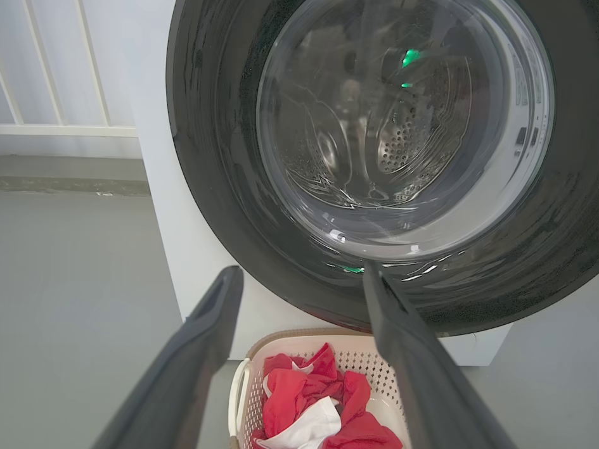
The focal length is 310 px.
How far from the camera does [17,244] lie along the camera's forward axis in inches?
36.43

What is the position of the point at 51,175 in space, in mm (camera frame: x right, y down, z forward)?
(-924, -184, 1179)

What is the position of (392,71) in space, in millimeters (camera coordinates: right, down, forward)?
(107, -177, 356)

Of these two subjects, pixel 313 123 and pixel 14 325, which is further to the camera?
pixel 14 325

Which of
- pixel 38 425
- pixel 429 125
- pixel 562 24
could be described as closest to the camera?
pixel 562 24

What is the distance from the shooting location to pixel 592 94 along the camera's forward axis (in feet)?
0.92

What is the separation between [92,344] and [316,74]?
0.67 m

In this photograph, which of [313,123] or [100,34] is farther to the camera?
[100,34]

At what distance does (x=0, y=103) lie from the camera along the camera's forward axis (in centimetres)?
110.8

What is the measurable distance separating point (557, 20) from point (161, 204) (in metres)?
0.48

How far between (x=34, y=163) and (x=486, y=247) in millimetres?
1562

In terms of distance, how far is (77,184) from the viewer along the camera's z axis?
46.23 inches

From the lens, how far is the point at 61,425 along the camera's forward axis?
511 mm

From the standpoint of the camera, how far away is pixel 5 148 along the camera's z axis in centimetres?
126.4

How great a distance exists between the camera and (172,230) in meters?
0.45

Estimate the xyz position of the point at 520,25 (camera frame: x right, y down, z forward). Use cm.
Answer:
(23.1, -20.8, 30.8)

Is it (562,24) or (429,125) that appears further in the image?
(429,125)

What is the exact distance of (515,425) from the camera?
50.9 cm

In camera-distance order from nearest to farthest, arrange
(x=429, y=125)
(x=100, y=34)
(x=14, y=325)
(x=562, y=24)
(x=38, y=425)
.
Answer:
(x=562, y=24)
(x=429, y=125)
(x=38, y=425)
(x=14, y=325)
(x=100, y=34)

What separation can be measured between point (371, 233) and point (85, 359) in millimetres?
594

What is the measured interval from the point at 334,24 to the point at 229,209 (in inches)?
9.41

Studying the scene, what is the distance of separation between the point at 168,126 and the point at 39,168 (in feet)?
3.97

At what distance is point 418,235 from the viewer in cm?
44.4
